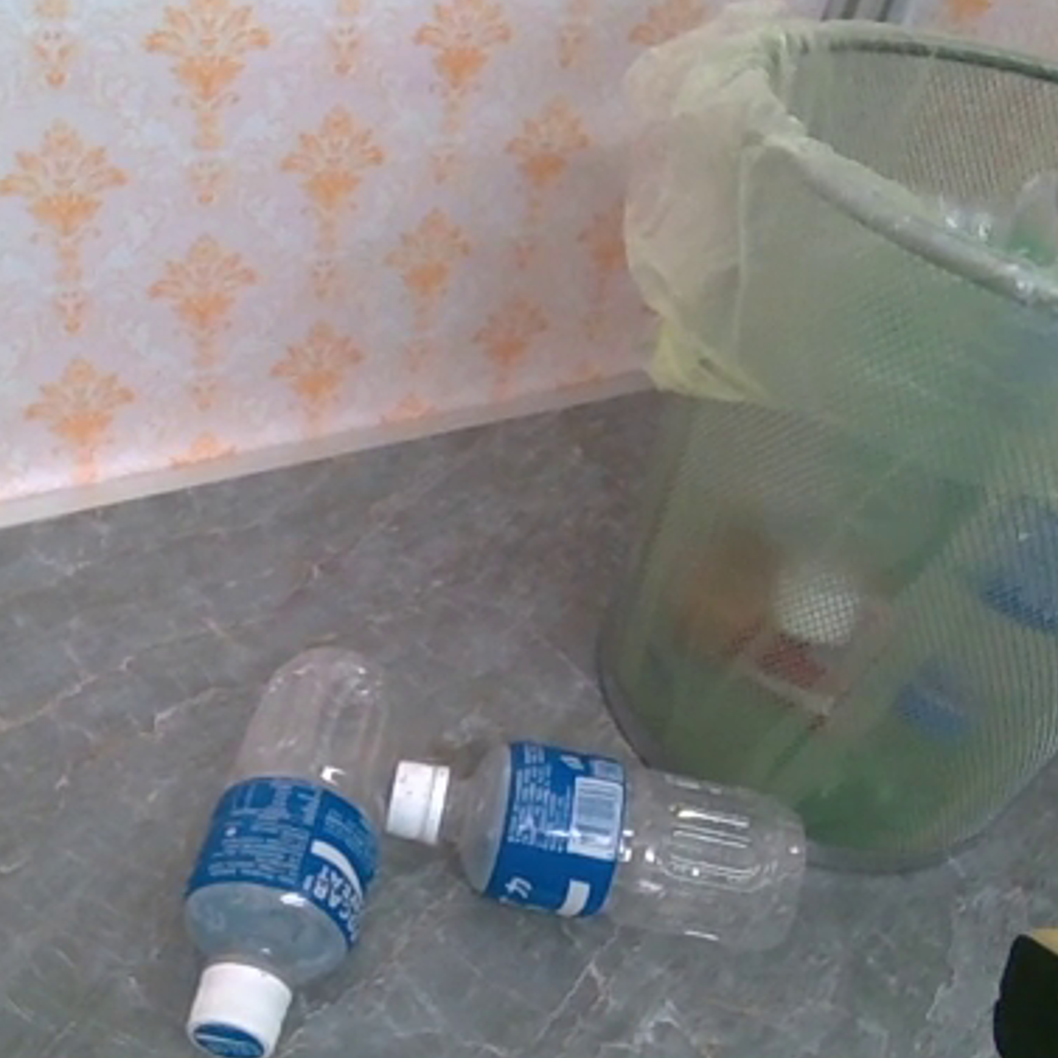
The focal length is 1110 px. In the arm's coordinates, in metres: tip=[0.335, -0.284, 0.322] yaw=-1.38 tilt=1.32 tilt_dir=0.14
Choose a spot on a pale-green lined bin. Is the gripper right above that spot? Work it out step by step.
Pale-green lined bin: at (871, 641)
Going straight down, the gripper lands: below the image
Error right in the image ~ 0.188 m
Error up in the image ~ 0.246 m
Image right, in the arm's axes = (cos(yaw), sin(yaw)) = (cos(-1.38), sin(-1.38)) = (0.190, -0.982)
Image up, in the arm's axes = (-sin(yaw), cos(yaw)) = (0.982, 0.190)
Move = error right * image right + error up * image up = 0.188 * (0.190, -0.982) + 0.246 * (0.982, 0.190) = (0.277, -0.138) m
Goal = tip + move = (0.335, -0.284) + (0.277, -0.138) = (0.612, -0.422) m
Length of the move = sqrt(0.277**2 + (-0.138)**2) = 0.309 m
Lined up (within 0.02 m)? 0.309 >= 0.02, so no
